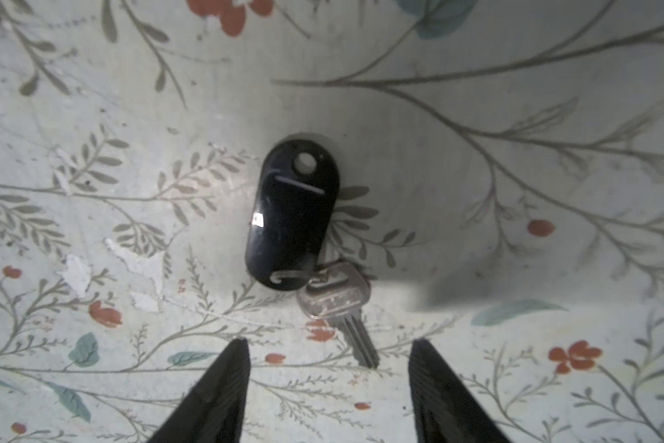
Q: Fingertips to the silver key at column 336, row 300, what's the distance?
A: 16 mm
